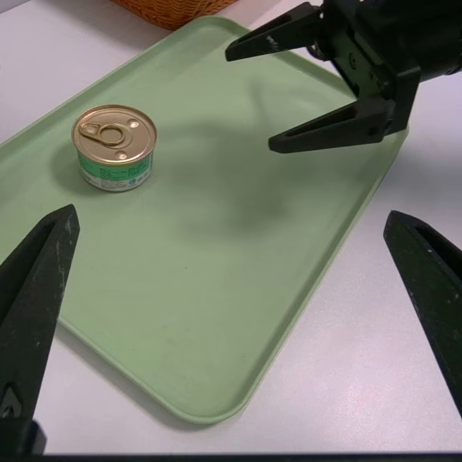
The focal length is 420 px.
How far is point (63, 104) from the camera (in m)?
0.370
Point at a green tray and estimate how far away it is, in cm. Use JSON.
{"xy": [208, 246], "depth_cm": 32.3}
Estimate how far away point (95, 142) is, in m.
0.321
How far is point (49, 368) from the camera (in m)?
0.261
